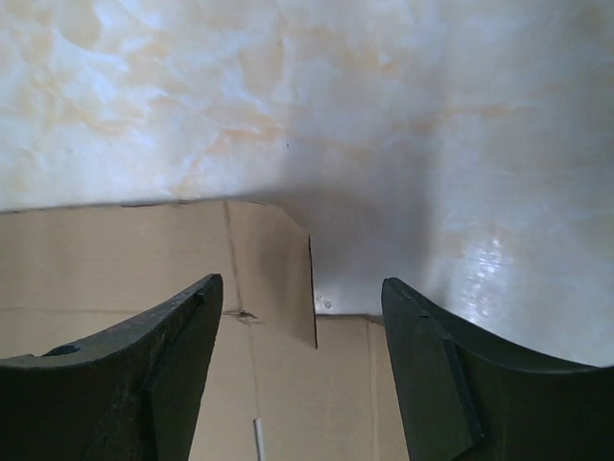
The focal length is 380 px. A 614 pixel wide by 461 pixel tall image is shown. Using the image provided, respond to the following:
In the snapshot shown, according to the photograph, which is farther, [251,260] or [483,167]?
[251,260]

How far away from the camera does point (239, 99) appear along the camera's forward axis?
173mm

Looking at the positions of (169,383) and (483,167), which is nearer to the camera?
(169,383)

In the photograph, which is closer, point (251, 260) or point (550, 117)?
point (550, 117)

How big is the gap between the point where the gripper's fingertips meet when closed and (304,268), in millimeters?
35

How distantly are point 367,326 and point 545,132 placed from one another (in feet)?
0.37

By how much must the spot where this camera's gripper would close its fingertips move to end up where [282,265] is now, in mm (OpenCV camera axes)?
(-8, -4, 36)

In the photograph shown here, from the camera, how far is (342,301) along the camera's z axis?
0.18 m

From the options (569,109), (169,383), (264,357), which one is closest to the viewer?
(169,383)

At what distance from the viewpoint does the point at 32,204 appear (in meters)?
0.21

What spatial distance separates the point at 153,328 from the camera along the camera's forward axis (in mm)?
87

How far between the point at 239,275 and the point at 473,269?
4.38 inches

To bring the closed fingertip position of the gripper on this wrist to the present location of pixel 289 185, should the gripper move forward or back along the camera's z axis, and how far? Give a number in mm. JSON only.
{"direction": "forward", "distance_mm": 28}

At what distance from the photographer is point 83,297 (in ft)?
0.71

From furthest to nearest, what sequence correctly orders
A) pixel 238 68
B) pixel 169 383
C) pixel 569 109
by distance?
1. pixel 238 68
2. pixel 569 109
3. pixel 169 383

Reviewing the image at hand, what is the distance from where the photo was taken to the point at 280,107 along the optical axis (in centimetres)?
17.0

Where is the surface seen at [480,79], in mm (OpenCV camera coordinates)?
(70, -62, 151)

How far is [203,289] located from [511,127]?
0.14 metres

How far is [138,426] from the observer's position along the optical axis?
0.242 feet

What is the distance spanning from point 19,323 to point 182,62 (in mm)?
188

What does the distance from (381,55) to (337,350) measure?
5.42 inches

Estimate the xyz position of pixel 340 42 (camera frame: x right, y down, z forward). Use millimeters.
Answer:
(14, -81, 159)

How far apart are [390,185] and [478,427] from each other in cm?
11.4

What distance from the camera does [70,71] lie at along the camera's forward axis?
0.19m

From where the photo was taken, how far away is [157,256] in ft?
0.65

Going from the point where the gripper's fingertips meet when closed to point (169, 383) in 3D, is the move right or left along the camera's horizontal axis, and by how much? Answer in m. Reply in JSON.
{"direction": "left", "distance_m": 0.030}

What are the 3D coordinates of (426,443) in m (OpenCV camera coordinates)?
(0.030, 0.053, 0.094)
